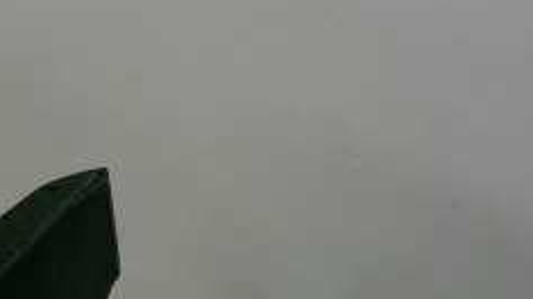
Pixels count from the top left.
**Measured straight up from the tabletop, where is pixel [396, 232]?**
It's 0 inches up.

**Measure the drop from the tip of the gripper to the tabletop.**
The drop is 2 inches.

